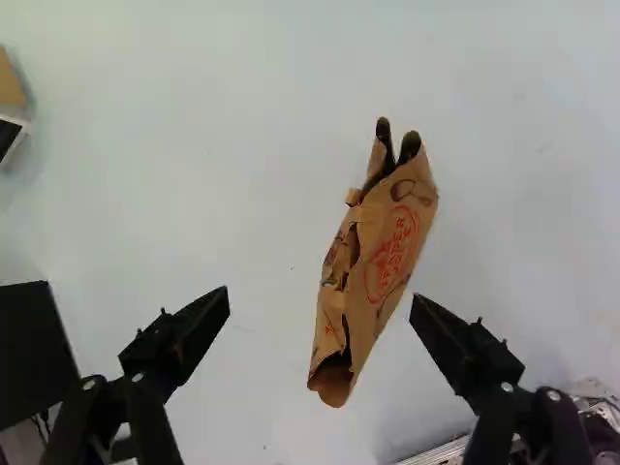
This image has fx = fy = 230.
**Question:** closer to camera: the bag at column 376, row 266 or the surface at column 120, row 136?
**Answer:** It looks like the bag at column 376, row 266 is nearer.

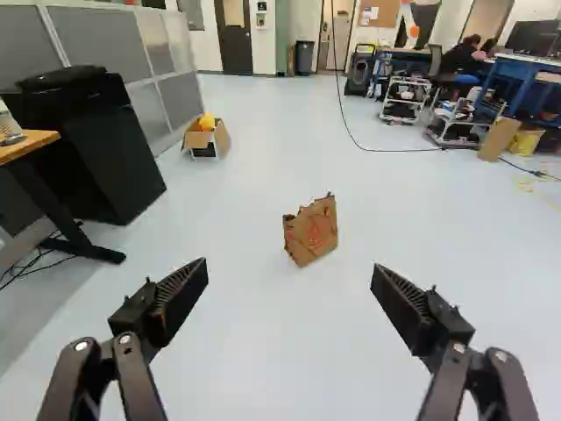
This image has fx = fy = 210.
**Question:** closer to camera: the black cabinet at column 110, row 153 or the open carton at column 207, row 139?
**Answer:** It looks like the black cabinet is nearer.

